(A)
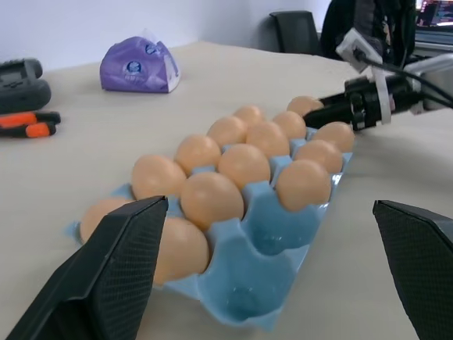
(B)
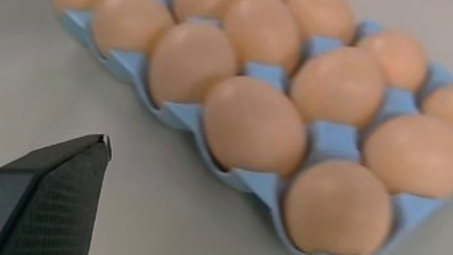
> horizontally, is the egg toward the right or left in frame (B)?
Right.
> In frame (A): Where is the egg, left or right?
Right.
